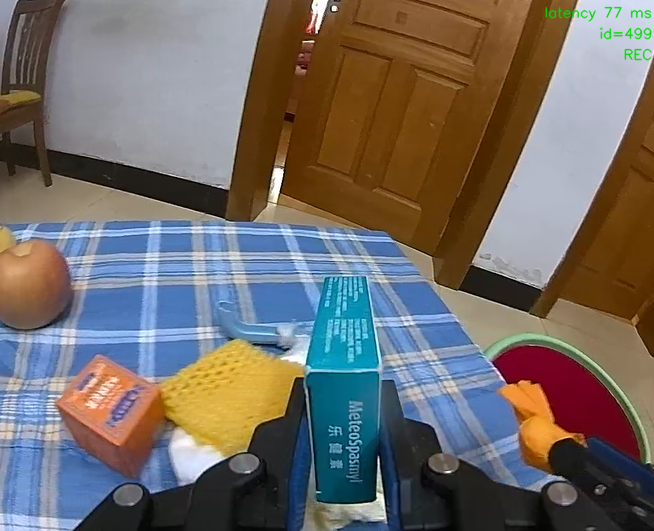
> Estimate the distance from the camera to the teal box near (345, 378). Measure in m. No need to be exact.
Approx. 0.09 m
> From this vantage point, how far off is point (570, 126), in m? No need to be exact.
Approx. 1.10 m
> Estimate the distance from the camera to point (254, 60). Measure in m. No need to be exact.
Approx. 1.20 m
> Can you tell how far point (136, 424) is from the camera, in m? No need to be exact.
Approx. 0.17 m
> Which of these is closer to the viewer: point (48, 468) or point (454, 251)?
Point (48, 468)
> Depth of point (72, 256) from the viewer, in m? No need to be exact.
Approx. 0.32 m
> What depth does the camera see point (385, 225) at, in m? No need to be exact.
Approx. 1.71 m
